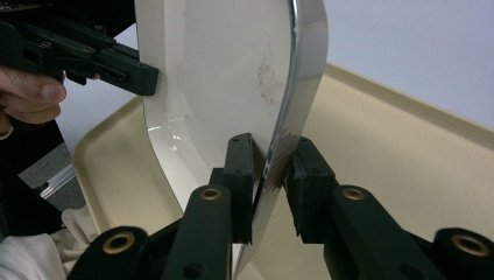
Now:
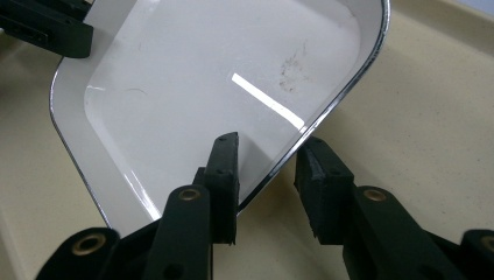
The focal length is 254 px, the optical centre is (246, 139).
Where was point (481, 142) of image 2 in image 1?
[441, 181]
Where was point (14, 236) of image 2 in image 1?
hidden
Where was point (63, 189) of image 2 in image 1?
[159, 215]
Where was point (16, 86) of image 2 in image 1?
[124, 146]
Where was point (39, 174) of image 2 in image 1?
[141, 205]
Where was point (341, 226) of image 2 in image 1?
on the gripper
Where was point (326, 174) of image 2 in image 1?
on the gripper
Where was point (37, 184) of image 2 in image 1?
[140, 212]
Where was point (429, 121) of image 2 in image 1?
[407, 168]
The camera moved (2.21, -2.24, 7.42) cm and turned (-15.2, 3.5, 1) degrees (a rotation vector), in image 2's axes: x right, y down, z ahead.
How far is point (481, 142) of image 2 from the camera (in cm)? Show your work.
In image 1: (441, 181)
Lens distortion: small
With the camera's turn undone = (441, 181) rotated by (15.2, -3.5, -1) degrees = (416, 110)
Shift in x = 416 - 481 = -65 px
Pixels from centre = 416 - 246 = 170 px
Depth = (focal length × move right - pixels from centre × move ahead) / shift = (254 × 2.21 - 170 × 7.42) / (-65) = (561.34 - 1261.4) / (-65) = -700.06 / (-65) = 10.8 cm
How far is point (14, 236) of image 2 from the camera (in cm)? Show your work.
In image 1: hidden, so can't triangulate
Depth by eye ≈ 15.0 cm
